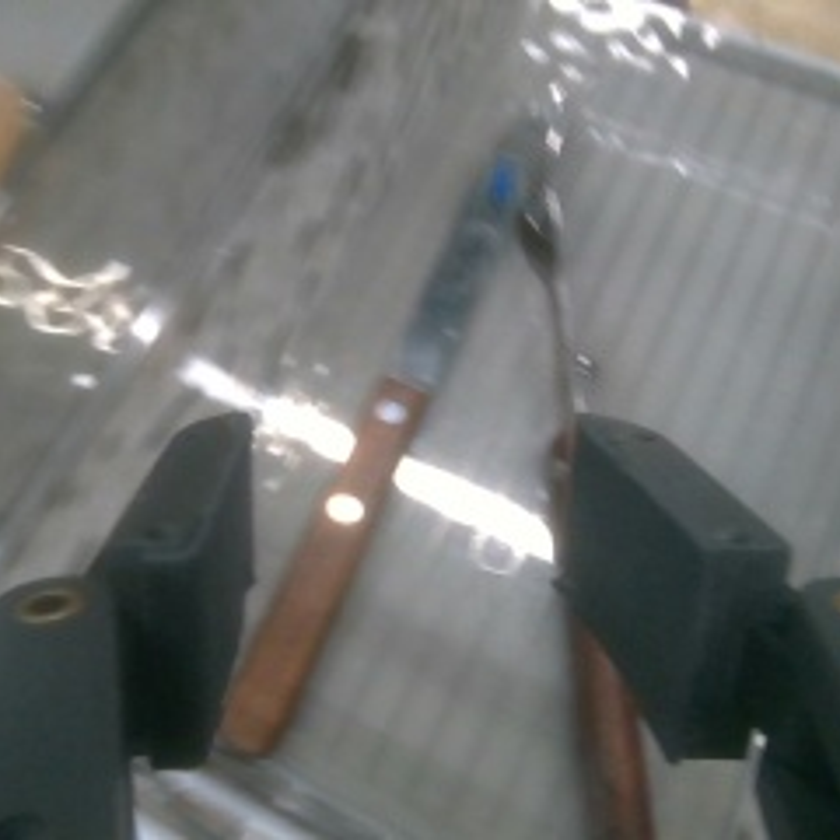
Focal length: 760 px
The wooden handle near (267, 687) gets reached by a sideways scan starting at the image centre if the scan goes which way, right or left?
[A] left
[B] right
Answer:
[A]
Which side edge of the image, right or left, would the wooden handle reach first if pushed sideways along the shortest route out?
[A] left
[B] right
Answer:
[A]
